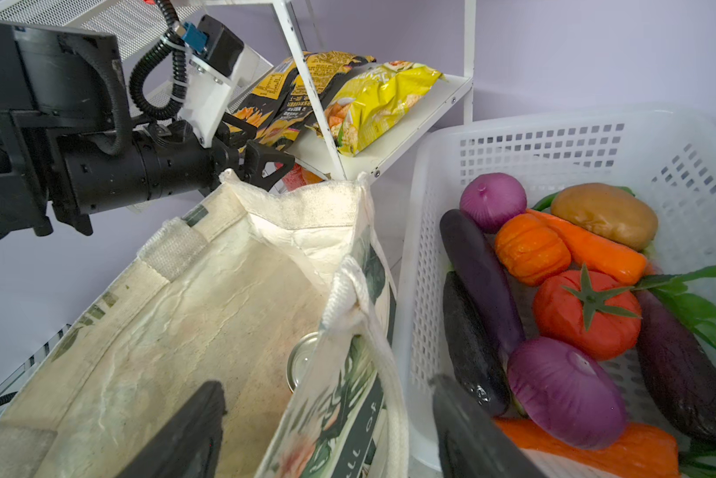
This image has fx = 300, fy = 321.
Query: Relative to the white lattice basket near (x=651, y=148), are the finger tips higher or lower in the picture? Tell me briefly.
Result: The finger tips are lower in the picture.
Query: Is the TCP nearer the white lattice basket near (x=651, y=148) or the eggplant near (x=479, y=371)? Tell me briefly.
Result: Looks like the eggplant.
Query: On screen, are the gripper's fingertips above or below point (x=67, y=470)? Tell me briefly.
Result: In the image, the gripper's fingertips are above point (x=67, y=470).
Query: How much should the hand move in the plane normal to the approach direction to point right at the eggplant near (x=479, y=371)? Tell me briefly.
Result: Move the gripper 14.5 cm right and 14.8 cm down.
